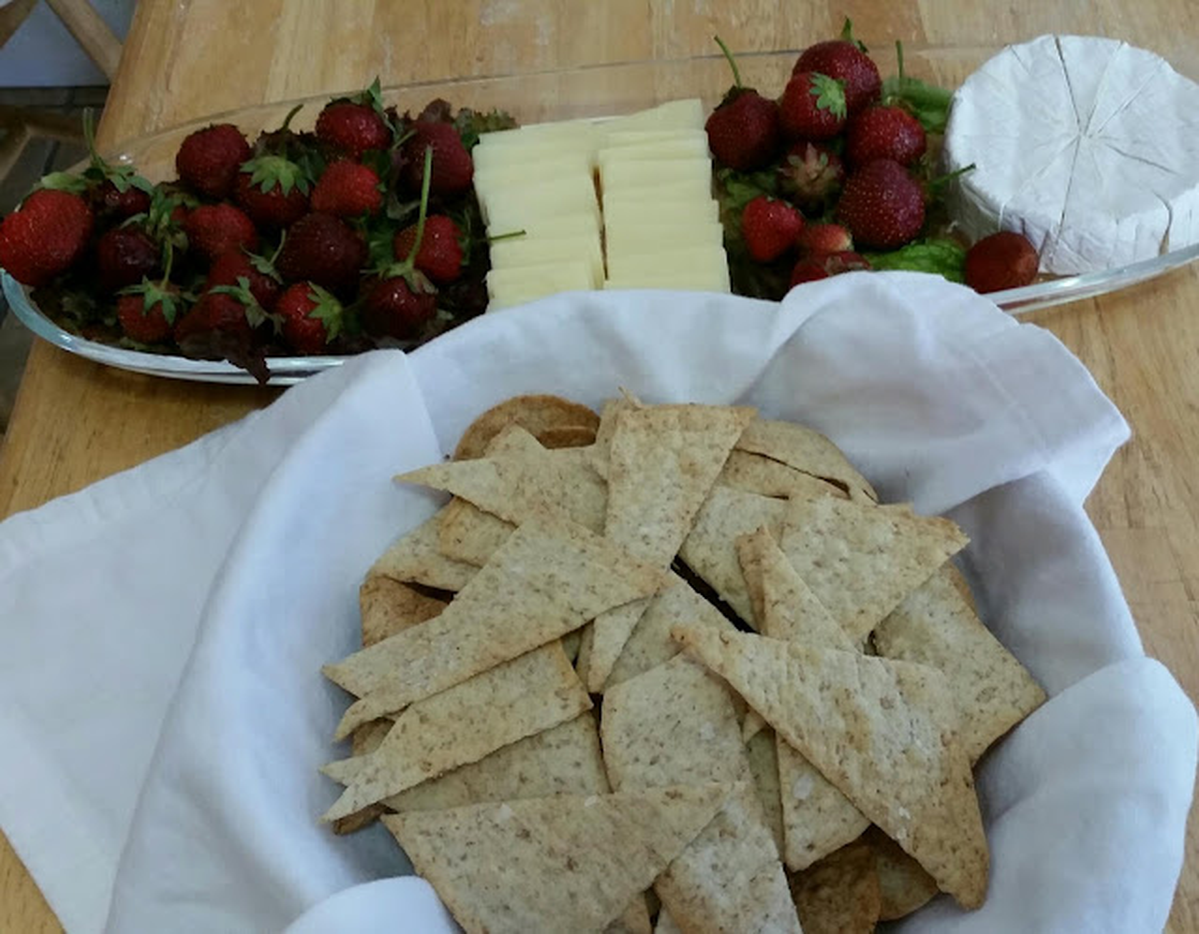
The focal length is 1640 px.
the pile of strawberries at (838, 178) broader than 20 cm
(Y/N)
N
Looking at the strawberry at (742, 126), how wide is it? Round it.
3 cm
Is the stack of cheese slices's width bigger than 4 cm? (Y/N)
Y
